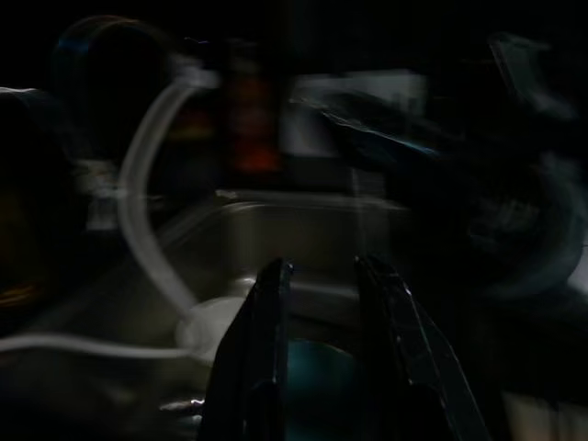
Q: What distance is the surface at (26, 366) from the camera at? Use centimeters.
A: 35
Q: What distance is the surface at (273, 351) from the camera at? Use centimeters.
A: 7
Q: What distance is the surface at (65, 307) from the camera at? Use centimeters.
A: 40
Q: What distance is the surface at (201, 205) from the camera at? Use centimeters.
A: 64
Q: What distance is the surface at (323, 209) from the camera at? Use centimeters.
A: 66
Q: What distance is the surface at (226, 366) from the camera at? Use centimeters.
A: 7
